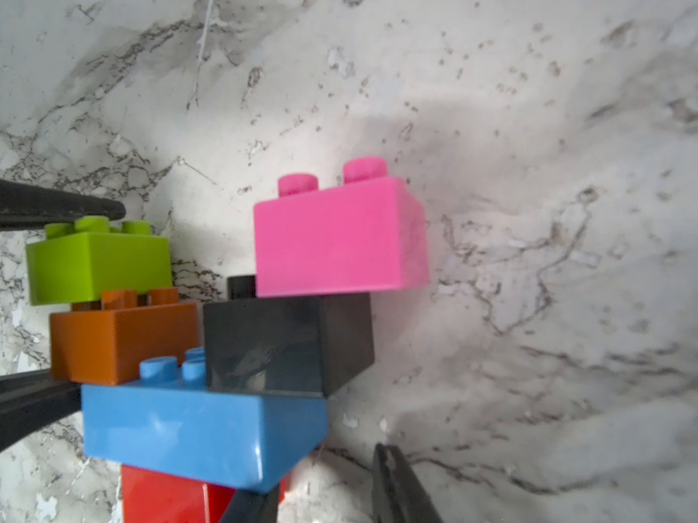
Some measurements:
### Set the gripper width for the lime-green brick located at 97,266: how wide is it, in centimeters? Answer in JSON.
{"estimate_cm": 2.3}

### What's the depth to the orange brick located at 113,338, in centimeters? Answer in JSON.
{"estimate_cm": 9.8}

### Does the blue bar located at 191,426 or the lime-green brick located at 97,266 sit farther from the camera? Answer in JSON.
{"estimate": "lime-green brick"}

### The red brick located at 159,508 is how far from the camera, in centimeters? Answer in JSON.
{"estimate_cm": 9.5}

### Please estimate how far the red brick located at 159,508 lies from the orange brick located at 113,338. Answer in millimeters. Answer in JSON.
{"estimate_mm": 44}

